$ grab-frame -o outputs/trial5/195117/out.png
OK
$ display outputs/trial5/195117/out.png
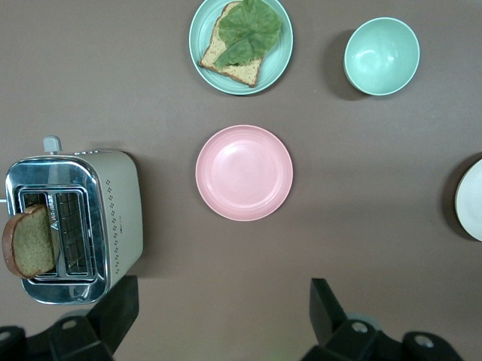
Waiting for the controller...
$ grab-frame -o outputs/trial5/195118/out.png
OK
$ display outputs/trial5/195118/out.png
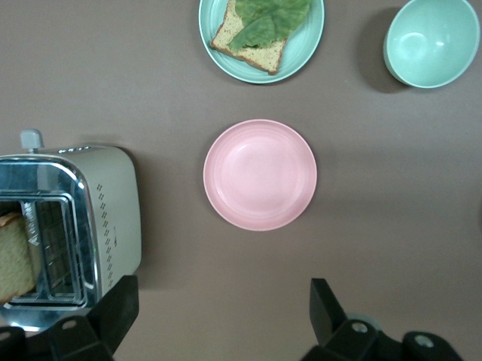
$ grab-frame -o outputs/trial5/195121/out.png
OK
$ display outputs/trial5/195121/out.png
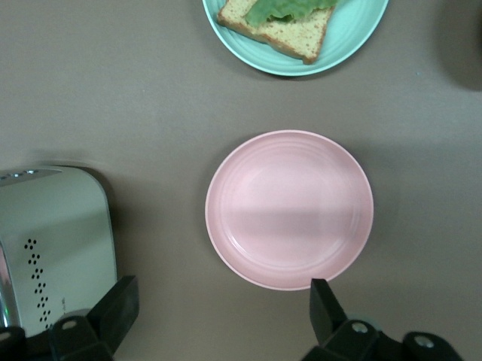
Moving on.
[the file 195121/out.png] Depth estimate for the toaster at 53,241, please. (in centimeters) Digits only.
26
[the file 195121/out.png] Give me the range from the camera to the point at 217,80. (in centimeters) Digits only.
34
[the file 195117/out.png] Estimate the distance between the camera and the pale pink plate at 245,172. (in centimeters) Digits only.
62
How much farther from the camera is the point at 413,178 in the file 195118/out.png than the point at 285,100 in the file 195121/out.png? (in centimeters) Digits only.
18
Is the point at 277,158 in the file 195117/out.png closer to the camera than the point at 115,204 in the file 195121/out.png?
no
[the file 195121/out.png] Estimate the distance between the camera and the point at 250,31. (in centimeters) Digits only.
31
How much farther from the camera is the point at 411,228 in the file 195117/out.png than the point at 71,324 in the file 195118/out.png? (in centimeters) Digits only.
52
